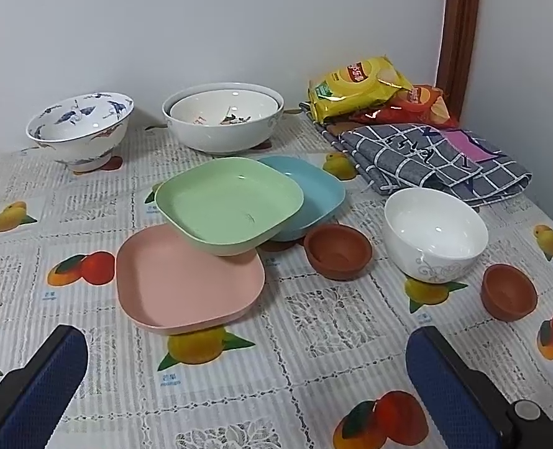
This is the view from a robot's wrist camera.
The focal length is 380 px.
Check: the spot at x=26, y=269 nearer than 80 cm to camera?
Yep.
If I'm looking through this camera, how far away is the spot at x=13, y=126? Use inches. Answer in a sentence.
Looking through the camera, the spot at x=13, y=126 is about 22.8 in away.
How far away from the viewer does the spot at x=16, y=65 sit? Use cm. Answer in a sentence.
The spot at x=16, y=65 is at a depth of 51.8 cm.
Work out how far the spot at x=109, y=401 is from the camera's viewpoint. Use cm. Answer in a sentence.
Looking through the camera, the spot at x=109, y=401 is about 27.3 cm away.
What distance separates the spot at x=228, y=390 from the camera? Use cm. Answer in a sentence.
The spot at x=228, y=390 is at a depth of 29.3 cm.
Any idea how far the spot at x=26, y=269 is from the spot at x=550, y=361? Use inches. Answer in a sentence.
Measured in 3D, the distance from the spot at x=26, y=269 to the spot at x=550, y=361 is 23.5 in.
